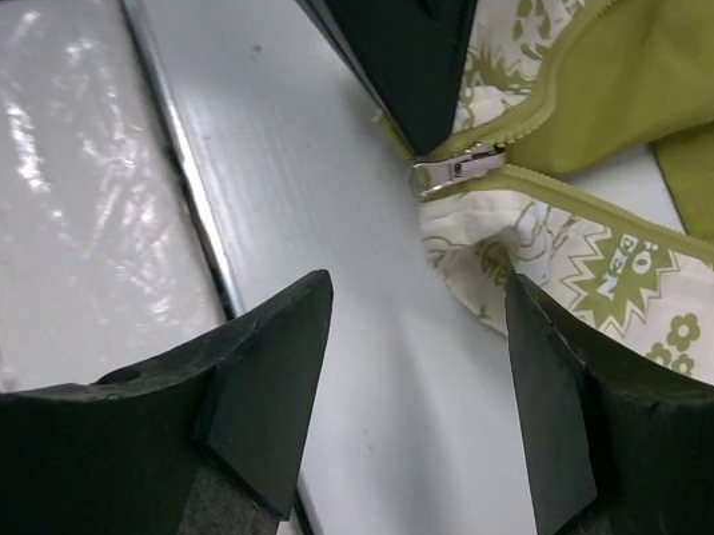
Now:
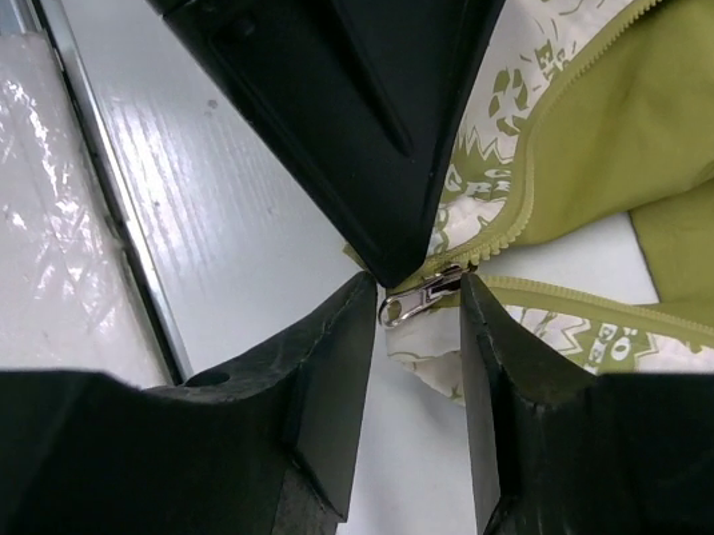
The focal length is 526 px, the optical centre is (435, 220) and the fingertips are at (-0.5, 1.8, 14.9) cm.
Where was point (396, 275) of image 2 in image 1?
[424, 139]
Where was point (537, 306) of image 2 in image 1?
[560, 206]
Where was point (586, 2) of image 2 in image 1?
out of view
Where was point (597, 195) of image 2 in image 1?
[619, 125]
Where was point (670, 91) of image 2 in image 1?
[691, 23]
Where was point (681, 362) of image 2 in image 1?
[704, 282]
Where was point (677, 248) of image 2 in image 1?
[704, 187]
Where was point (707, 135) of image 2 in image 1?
out of view
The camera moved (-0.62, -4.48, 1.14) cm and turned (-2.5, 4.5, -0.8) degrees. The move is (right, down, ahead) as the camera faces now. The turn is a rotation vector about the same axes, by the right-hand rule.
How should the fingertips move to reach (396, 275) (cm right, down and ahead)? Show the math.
Same point in image 1: (424, 139)
Lens distortion: small
Without the rotation = (424, 139) rotated by (2.5, -4.5, 0.8) degrees = (384, 114)
Shift in y = 114 - 275 = -161 px
Pixels from centre = 114 - 220 = -106 px
Depth = (focal length × move down - pixels from centre × move ahead) / shift = (526 × (-4.48) - (-106) × 1.14) / (-161) = (-2356.48 - (-120.84)) / (-161) = -2235.64 / (-161) = 13.9 cm
Right of the camera = (x - centre x) × depth / focal length = (396 - 435) × 13.9 / 526 = -1.0 cm
Down from the camera = (y - centre y) × depth / focal length = (275 - 220) × 13.9 / 526 = 1.5 cm
Offset = (right, down, depth) - fingertips = (-1.0, 1.5, 13.9) - (-0.5, 1.8, 14.9) = (-0.5, -0.3, -1.0) cm
Is that point where the fingertips would close? maybe
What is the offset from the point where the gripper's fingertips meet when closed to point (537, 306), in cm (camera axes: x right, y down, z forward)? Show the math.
Same point in image 1: (560, 206)
Lens distortion: small
Without the rotation = (560, 206) rotated by (2.5, -4.5, 0.8) degrees = (518, 185)
Shift in y = 185 - 306 = -121 px
Pixels from centre = 185 - 220 = -35 px
Depth = (focal length × move down - pixels from centre × move ahead) / shift = (526 × (-4.48) - (-35) × 1.14) / (-121) = (-2356.48 - (-39.9)) / (-121) = -2316.58 / (-121) = 19.1 cm
Right of the camera = (x - centre x) × depth / focal length = (537 - 435) × 19.1 / 526 = 3.7 cm
Down from the camera = (y - centre y) × depth / focal length = (306 - 220) × 19.1 / 526 = 3.1 cm
Offset = (right, down, depth) - fingertips = (3.7, 3.1, 19.1) - (-0.5, 1.8, 14.9) = (4.2, 1.3, 4.2) cm
Is that point where the fingertips would close? no
